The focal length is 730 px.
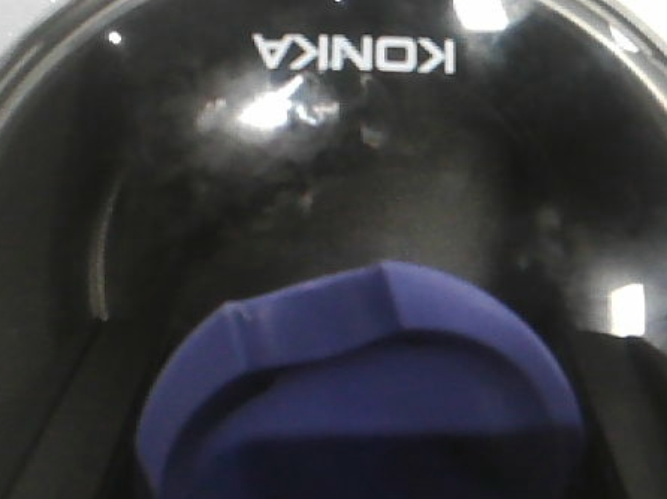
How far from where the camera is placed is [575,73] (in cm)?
16.1

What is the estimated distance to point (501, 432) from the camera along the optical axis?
0.278ft

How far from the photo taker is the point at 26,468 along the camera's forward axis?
3.08 inches

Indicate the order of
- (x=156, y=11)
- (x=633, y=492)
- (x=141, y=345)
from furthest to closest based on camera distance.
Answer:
(x=156, y=11)
(x=141, y=345)
(x=633, y=492)

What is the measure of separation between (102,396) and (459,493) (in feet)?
0.142

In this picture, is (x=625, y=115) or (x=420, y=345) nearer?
(x=420, y=345)

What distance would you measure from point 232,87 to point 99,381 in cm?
9.0

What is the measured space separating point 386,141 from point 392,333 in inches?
3.59

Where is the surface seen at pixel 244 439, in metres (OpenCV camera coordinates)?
(-0.010, 0.021, 0.085)

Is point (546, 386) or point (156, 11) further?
point (156, 11)

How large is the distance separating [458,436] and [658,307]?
10.0 centimetres

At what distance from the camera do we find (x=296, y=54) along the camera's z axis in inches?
6.38

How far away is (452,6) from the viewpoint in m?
0.161

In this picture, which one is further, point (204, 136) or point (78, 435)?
point (204, 136)

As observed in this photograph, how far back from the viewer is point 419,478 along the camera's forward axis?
86 millimetres

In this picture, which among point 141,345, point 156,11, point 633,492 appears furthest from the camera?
point 156,11

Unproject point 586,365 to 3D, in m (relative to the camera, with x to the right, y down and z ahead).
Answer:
(0.034, 0.015, 0.098)

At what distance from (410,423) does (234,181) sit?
9.6cm

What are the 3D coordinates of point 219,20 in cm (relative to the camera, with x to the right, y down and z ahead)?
(-2.5, -5.0, 15.9)

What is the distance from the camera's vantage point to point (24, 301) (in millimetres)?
163

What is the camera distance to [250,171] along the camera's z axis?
16.8 centimetres

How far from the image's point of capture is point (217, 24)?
0.159 m

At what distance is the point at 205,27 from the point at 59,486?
109mm
